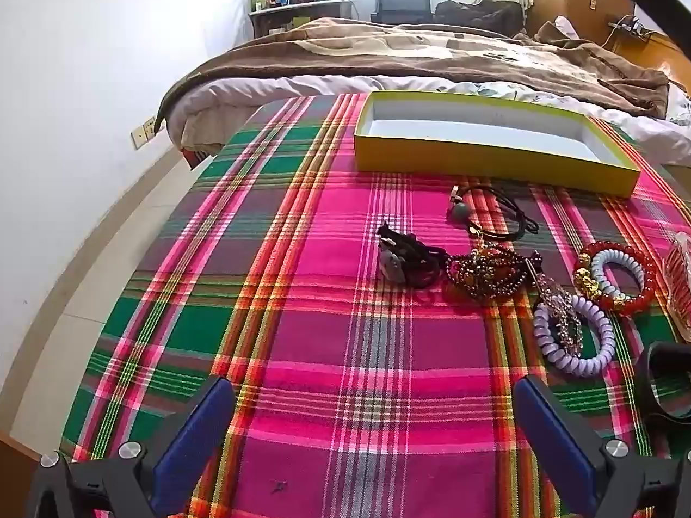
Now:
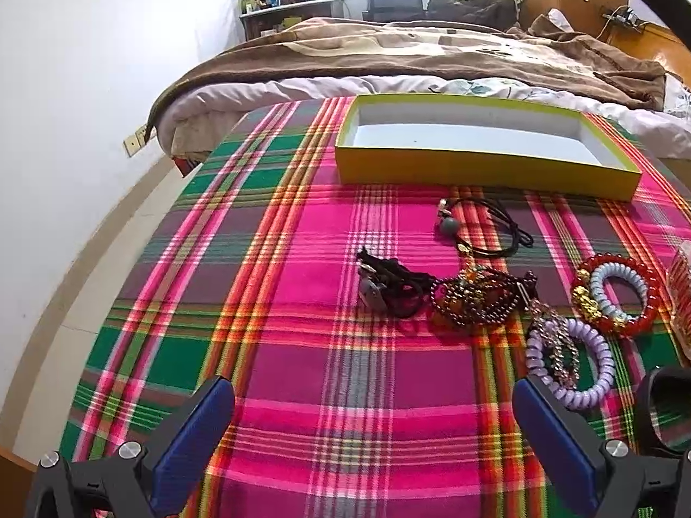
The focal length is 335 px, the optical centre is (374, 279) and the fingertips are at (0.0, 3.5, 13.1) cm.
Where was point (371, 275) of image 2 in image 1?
[391, 248]
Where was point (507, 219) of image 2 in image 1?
[514, 207]
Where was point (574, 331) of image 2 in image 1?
[577, 306]
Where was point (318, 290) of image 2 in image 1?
[338, 264]
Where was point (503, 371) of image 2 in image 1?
[512, 339]
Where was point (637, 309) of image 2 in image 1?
[635, 292]
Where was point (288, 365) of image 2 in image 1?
[311, 329]
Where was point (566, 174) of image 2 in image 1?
[568, 170]
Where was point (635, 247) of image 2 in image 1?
[633, 239]
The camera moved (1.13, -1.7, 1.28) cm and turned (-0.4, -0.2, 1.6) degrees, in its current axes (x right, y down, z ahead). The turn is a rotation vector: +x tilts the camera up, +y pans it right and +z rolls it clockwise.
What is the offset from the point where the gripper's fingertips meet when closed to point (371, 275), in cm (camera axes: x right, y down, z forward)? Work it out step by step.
Match in image 1: (391, 248)
Lens distortion: small
Without the rotation = (391, 248) rotated by (0.4, 0.2, -1.6) degrees = (391, 245)
Parallax in y = 245 - 275 = -30 px
Pixels from centre = 245 - 279 = -34 px
Depth = (focal length * move down - pixels from centre * move ahead) / parallax = (335 * (-1.7) - (-34) * 1.28) / (-30) = (-569.5 - (-43.52)) / (-30) = -525.98 / (-30) = 17.5 cm
Right of the camera = (x - centre x) * depth / focal length = (371 - 374) * 17.5 / 335 = -0.2 cm
Down from the camera = (y - centre y) * depth / focal length = (275 - 279) * 17.5 / 335 = -0.2 cm
From the fingertips = (right, down, depth) - fingertips = (-0.2, -0.2, 17.5) - (0.0, 3.5, 13.1) = (-0.2, -3.7, 4.4) cm
Between the fingers? no
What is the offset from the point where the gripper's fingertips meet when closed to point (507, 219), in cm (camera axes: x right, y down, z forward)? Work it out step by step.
Match in image 1: (514, 207)
Lens distortion: too large to triangulate
Estimated depth ~ 22.4 cm
Right of the camera ~ 9.5 cm
Down from the camera ~ -4.3 cm
From the fingertips = (right, down, depth) - fingertips = (9.5, -4.3, 22.4) - (0.0, 3.5, 13.1) = (9.5, -7.8, 9.3) cm
Between the fingers? no
